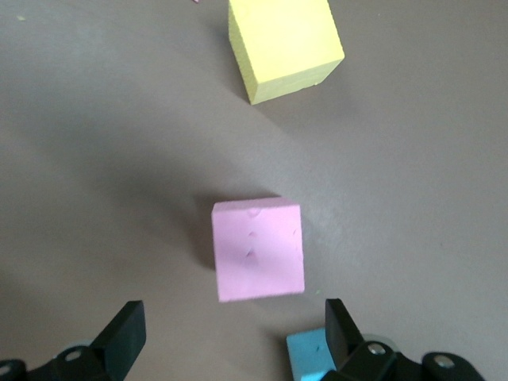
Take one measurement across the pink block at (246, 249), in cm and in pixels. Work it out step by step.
Real size ≈ 6.1 cm
Opposite edges: (213, 252), (301, 245)
Size in pixels = √((301 - 213)² + (252 - 245)²) = 88 px
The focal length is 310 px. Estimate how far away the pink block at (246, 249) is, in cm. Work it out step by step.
Distance from the camera = focal length × real size / size in pixels = 310 × 6.1 / 88 = 21.5 cm
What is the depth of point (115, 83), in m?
0.249
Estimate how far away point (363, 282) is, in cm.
27.6
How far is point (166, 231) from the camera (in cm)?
25.9
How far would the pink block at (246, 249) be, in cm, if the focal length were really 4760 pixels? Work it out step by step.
Distance from the camera = focal length × real size / size in pixels = 4760 × 6.1 / 88 = 330.0 cm
